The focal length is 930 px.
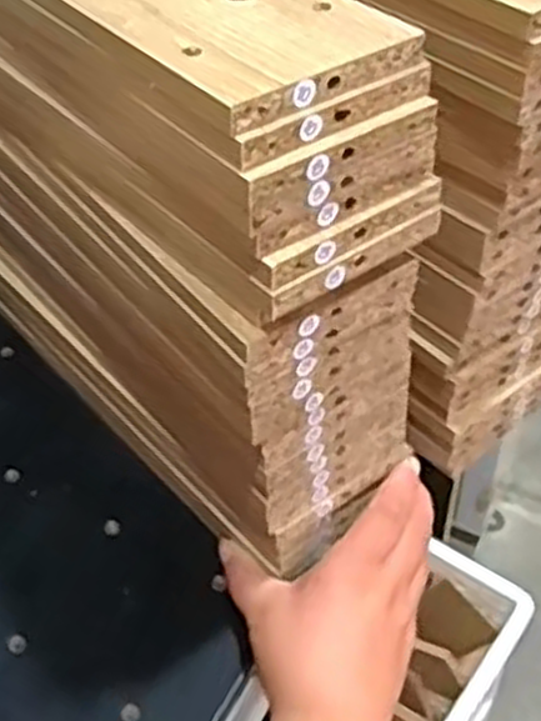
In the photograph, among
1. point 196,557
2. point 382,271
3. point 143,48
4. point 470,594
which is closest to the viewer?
point 143,48

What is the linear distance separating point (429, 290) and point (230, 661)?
0.215 m

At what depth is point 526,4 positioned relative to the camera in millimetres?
361

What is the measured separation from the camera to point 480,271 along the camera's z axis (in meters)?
0.453

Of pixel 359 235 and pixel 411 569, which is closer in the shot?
pixel 359 235

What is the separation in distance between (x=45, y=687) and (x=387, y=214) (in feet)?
0.961

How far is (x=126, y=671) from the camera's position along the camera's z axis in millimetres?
482

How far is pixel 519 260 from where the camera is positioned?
468mm

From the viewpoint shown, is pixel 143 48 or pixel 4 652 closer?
pixel 143 48

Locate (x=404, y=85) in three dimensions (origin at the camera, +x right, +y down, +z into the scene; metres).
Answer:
(0.050, -0.105, 0.349)

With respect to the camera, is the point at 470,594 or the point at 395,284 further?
the point at 470,594

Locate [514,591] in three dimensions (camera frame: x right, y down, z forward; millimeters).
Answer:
(276, 261, 1113)

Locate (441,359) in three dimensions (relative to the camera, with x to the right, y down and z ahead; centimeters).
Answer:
(8.9, -0.2, 49.9)

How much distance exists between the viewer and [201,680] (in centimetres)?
47.3

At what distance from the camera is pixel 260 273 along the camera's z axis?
0.346 m

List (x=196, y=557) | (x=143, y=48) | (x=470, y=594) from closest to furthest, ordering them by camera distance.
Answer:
1. (x=143, y=48)
2. (x=196, y=557)
3. (x=470, y=594)

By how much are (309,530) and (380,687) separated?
80 mm

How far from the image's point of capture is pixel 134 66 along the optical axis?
347 millimetres

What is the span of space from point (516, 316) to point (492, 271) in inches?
2.34

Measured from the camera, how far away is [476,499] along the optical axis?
149.3 cm

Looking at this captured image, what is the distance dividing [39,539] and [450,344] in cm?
25.5

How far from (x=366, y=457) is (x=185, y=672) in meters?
0.141

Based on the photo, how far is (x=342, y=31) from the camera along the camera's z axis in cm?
34.5
